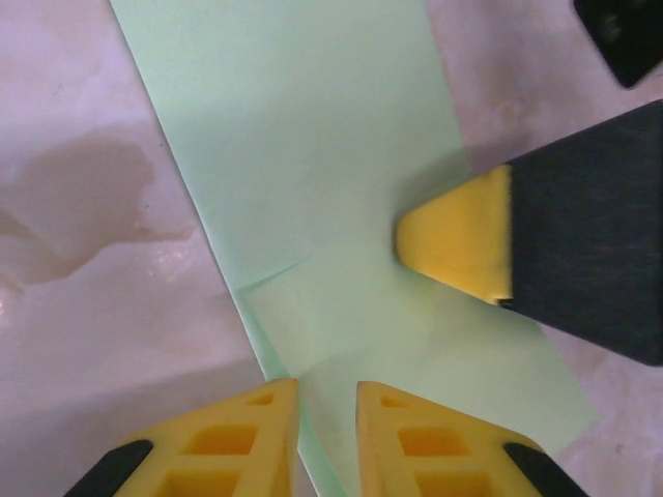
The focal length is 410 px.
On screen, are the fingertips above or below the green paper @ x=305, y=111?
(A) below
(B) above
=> (A)
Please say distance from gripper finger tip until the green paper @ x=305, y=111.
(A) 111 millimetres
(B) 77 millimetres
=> (B)
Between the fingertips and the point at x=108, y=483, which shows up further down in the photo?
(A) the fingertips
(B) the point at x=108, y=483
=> (B)
